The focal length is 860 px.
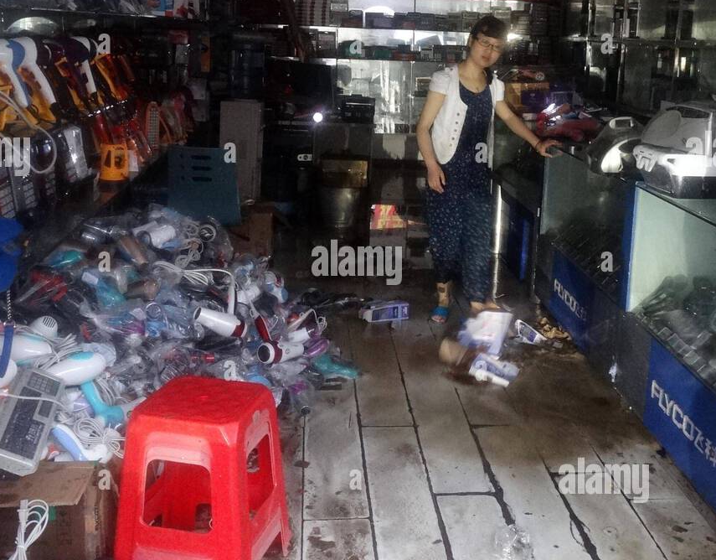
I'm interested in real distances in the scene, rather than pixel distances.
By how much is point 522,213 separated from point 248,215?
1861 millimetres

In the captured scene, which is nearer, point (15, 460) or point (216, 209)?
point (15, 460)

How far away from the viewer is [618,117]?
4.50m

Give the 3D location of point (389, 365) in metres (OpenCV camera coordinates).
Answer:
(0.16, 0.44, 4.42)

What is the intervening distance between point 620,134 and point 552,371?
122cm

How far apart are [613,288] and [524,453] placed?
3.29 ft

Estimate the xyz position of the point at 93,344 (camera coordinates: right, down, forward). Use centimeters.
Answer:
(-96, 23, 312)

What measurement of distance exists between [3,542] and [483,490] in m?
1.66

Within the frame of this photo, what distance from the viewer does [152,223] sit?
4.32 metres

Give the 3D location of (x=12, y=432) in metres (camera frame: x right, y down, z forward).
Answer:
(-1.02, 0.45, 2.52)

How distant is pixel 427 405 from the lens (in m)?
3.95

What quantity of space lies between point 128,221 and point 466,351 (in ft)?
6.10

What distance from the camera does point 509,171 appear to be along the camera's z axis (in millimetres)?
6391

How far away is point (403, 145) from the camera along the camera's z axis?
842 cm

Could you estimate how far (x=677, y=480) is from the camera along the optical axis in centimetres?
327

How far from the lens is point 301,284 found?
226 inches

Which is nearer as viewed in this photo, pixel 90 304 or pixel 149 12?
pixel 90 304

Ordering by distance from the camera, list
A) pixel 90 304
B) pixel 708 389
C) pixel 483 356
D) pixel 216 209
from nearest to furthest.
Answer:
pixel 708 389
pixel 90 304
pixel 483 356
pixel 216 209

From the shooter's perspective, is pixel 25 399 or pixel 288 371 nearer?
pixel 25 399

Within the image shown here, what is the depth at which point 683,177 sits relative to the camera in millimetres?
3394

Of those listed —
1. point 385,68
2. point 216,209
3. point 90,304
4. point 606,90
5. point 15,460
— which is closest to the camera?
point 15,460

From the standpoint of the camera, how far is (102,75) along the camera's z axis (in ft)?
14.8

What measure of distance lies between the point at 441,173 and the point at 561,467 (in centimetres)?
190
